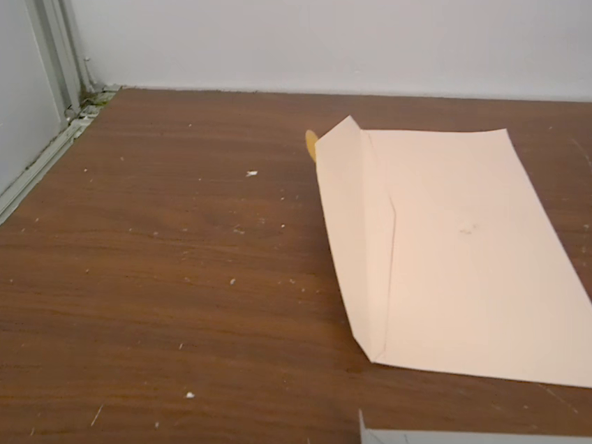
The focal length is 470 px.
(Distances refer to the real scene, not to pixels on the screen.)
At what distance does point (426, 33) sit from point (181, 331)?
33.7 centimetres

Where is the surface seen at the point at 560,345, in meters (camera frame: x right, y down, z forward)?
(0.125, 0.055, 0.242)

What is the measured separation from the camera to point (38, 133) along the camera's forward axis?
1.382ft

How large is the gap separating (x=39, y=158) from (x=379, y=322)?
1.100ft

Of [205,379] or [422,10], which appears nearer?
[205,379]

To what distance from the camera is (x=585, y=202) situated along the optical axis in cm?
32.8

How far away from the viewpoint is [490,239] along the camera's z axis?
29.8cm

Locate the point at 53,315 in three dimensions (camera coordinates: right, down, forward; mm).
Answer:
(-136, 49, 249)

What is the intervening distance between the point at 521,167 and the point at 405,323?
17.3 centimetres

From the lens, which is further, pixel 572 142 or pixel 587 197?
pixel 572 142

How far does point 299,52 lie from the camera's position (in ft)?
1.504

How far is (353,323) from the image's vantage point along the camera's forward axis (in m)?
0.239

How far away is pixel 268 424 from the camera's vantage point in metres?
0.206

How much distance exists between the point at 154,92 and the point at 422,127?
262 mm

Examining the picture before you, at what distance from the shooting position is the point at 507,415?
21.4cm

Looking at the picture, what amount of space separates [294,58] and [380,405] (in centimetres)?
33.6

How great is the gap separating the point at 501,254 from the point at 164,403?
0.203 metres

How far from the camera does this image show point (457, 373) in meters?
0.228

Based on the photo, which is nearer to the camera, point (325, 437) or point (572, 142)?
point (325, 437)

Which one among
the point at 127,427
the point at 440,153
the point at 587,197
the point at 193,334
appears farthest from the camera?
the point at 440,153

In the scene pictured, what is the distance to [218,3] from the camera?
438 millimetres

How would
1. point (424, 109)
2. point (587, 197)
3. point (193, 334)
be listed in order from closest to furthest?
point (193, 334) < point (587, 197) < point (424, 109)

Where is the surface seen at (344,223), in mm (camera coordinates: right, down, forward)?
(27, 1, 289)
